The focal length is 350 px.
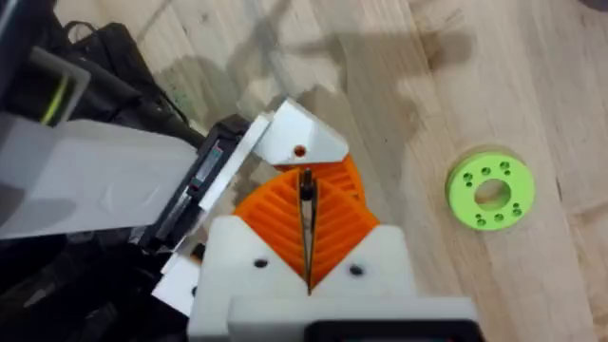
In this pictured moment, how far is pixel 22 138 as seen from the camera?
0.126 m

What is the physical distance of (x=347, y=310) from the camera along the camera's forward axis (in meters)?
0.100

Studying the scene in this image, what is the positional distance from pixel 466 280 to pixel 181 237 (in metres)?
0.359

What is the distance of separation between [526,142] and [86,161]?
40.4 cm

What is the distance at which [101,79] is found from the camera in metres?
0.217

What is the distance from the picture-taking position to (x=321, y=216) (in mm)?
167

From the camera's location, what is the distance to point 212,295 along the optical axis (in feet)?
0.389

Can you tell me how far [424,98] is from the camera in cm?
37.4

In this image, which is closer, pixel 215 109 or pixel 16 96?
pixel 16 96

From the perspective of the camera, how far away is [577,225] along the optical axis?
0.399 meters

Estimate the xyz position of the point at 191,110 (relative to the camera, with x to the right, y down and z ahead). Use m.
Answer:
(-0.136, -0.065, 0.405)

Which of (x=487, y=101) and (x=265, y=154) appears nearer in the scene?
(x=265, y=154)

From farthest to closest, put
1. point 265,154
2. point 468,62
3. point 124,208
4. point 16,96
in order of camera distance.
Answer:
point 468,62, point 265,154, point 124,208, point 16,96

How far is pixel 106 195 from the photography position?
0.174m

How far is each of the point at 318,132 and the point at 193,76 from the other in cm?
23.5

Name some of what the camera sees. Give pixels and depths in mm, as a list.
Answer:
- screw [306, 186]: 183 mm

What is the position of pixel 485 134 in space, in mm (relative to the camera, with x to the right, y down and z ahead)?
(194, -35, 379)

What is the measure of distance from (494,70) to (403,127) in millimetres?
107
